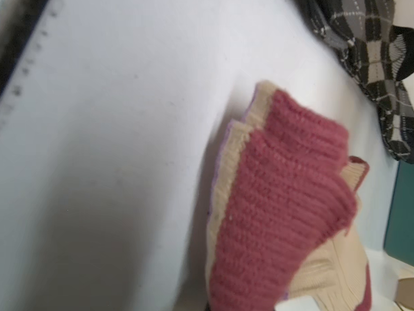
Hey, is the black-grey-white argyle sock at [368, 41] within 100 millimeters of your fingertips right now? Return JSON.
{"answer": false}

